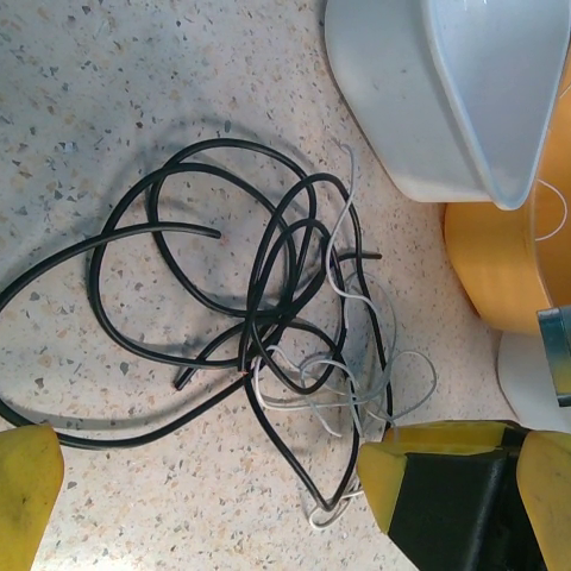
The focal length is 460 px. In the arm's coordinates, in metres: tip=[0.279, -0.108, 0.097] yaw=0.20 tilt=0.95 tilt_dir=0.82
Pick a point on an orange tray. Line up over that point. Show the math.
Orange tray: at (520, 250)
Where the gripper would land: (90, 391)
Offset right in the image ~ 0.245 m
Offset up in the image ~ 0.060 m
Image right, in the arm's axes = (cos(yaw), sin(yaw)) = (cos(0.20), sin(0.20)) = (0.980, 0.199)
Image up, in the arm's axes = (-sin(yaw), cos(yaw)) = (-0.199, 0.980)
Move = offset right * image right + offset up * image up = 0.245 * (0.980, 0.199) + 0.060 * (-0.199, 0.980) = (0.228, 0.108) m
Target = tip + move = (0.279, -0.108) + (0.228, 0.108) = (0.507, 0.000) m
Length of the move = sqrt(0.228**2 + 0.108**2) = 0.252 m
Already lined up (within 0.02 m)? 0.252 >= 0.02, so no
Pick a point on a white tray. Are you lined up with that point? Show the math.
White tray: at (437, 95)
Where the gripper would land: (90, 391)
Offset right in the image ~ 0.129 m
Offset up in the image ~ 0.121 m
Image right, in the arm's axes = (cos(yaw), sin(yaw)) = (cos(0.20), sin(0.20)) = (0.980, 0.199)
Image up, in the arm's axes = (-sin(yaw), cos(yaw)) = (-0.199, 0.980)
Move = offset right * image right + offset up * image up = 0.129 * (0.980, 0.199) + 0.121 * (-0.199, 0.980) = (0.102, 0.144) m
Target = tip + move = (0.279, -0.108) + (0.102, 0.144) = (0.381, 0.036) m
Length of the move = sqrt(0.102**2 + 0.144**2) = 0.176 m
Lined up (within 0.02 m)? 0.176 >= 0.02, so no
